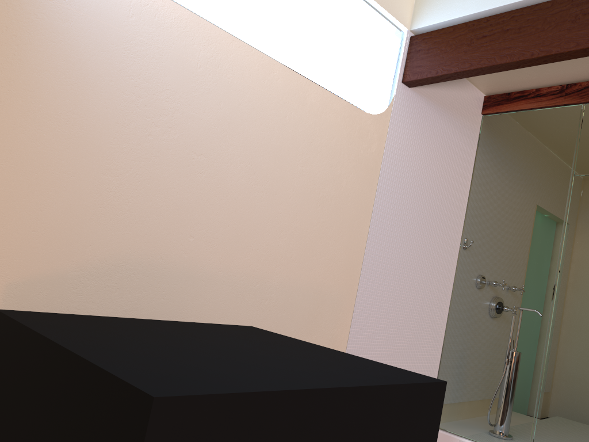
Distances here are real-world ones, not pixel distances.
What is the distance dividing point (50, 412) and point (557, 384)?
9.67ft

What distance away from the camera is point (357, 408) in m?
1.08

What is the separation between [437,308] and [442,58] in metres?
1.62

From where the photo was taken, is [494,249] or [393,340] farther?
[494,249]

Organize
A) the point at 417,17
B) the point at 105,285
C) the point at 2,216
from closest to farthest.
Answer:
the point at 2,216 → the point at 105,285 → the point at 417,17

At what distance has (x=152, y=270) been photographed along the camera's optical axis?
195 centimetres

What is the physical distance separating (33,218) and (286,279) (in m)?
1.17

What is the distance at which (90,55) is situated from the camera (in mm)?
1744

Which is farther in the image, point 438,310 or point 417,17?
point 438,310

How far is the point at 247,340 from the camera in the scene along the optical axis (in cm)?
149

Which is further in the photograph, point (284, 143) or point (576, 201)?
point (576, 201)

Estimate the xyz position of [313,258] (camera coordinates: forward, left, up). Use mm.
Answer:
(2577, -97, -87)

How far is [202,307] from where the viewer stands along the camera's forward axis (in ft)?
6.98

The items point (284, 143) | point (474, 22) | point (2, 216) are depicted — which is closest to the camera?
point (2, 216)

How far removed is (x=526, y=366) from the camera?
10.4 feet

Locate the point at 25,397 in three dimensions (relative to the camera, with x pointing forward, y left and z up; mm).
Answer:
(1056, 557, -324)

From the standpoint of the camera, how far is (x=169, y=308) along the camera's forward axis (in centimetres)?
202

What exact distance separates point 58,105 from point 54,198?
0.31 metres

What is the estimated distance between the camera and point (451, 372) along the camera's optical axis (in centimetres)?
350

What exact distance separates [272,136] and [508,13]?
4.67 feet

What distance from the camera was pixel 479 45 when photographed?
2706 mm

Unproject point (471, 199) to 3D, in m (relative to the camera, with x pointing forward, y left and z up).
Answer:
(3.64, -1.27, 0.30)

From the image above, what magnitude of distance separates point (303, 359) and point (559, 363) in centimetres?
237
